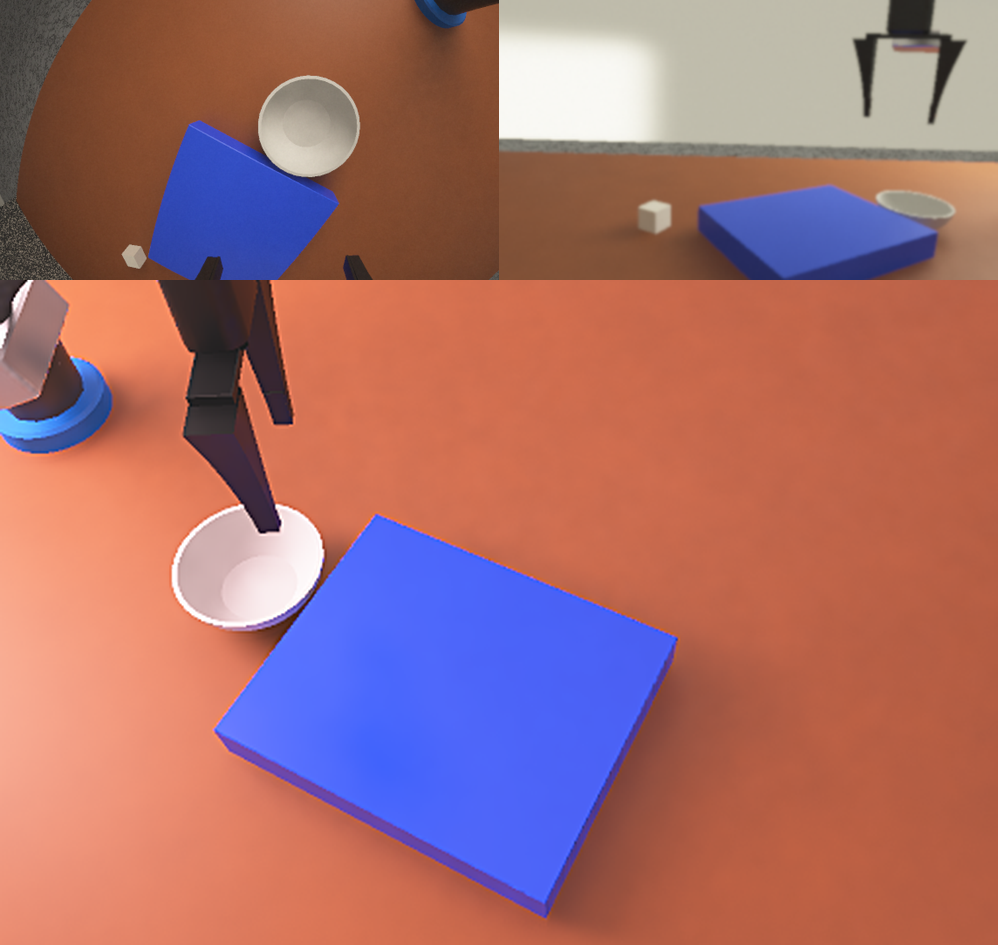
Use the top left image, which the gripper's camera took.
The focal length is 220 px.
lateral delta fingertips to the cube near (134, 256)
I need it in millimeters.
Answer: Left: 238 mm
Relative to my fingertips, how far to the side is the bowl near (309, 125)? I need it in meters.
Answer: Right: 0.029 m
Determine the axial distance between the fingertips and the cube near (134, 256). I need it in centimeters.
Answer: About 12.0 cm
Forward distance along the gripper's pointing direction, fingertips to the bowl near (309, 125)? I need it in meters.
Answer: About 0.148 m
